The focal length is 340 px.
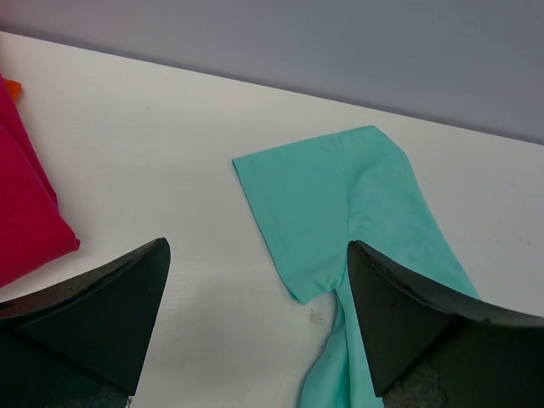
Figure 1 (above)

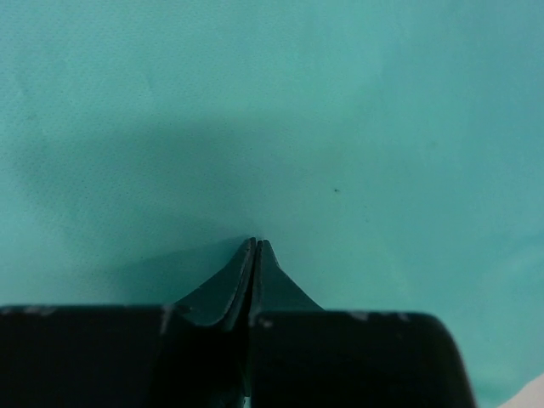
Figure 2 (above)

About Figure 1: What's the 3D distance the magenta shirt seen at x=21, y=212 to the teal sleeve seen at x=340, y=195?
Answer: Straight line: 29.1 cm.
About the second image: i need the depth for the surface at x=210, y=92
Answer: It's roughly 13.6 cm from the lens.
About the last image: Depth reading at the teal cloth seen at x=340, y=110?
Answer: The teal cloth seen at x=340, y=110 sits about 15.8 cm away.
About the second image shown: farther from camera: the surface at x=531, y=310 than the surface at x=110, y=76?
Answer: Yes.
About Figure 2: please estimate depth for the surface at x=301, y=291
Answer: Approximately 8.7 cm.
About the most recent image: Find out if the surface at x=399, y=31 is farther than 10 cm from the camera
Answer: Yes.
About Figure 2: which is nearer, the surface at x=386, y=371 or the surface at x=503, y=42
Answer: That would be the surface at x=386, y=371.
